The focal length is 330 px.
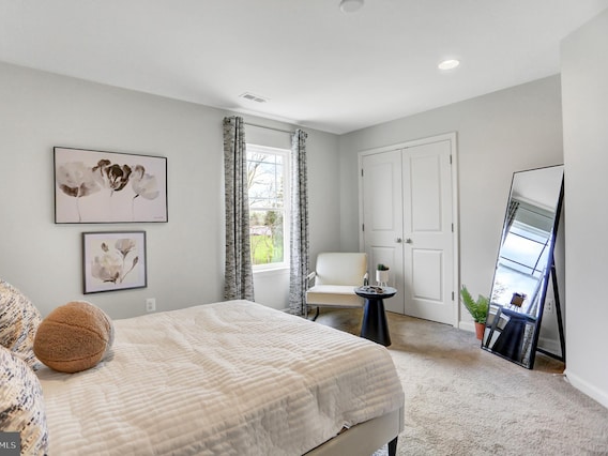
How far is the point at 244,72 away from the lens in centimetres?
293

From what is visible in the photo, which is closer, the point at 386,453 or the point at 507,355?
the point at 386,453

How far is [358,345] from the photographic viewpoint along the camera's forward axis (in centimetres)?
171

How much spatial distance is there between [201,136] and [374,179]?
2448mm

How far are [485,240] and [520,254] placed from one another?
524 mm

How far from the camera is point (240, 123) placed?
3.82 metres

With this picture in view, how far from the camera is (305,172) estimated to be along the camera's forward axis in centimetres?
455

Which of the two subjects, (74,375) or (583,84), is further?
(583,84)

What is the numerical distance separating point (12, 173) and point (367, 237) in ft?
13.4

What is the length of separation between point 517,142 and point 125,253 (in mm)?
4051

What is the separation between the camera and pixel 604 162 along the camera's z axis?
7.54 ft

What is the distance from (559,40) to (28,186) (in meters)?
4.34

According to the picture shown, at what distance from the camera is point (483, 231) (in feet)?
12.3

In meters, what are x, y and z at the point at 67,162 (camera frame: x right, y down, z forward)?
(-2.06, -0.58, 2.82)

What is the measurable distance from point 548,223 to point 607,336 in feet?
3.51

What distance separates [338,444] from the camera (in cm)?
144

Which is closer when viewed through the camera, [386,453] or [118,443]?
[118,443]

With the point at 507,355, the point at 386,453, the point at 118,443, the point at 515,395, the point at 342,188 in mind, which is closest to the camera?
the point at 118,443

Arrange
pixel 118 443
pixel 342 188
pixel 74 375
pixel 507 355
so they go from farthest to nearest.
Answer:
pixel 342 188
pixel 507 355
pixel 74 375
pixel 118 443

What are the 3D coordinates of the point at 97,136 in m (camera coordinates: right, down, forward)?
(-1.90, -0.85, 2.99)

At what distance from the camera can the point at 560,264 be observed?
316 cm

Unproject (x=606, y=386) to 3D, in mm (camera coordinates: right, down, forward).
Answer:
(1976, 1041, 2276)

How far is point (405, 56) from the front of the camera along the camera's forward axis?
274 cm
